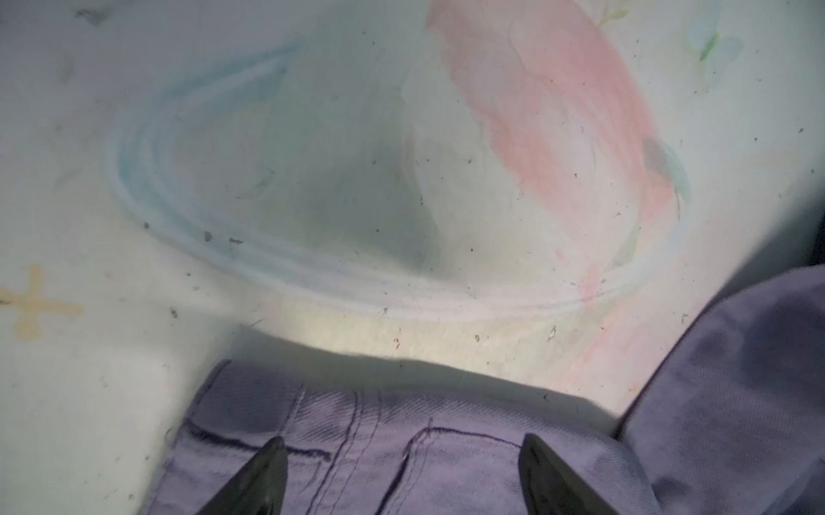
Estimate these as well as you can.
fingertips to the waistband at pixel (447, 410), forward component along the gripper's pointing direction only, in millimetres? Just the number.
38
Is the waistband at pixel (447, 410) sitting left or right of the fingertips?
right
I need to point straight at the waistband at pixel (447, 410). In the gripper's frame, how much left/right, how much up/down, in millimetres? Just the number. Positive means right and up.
(23, -33)
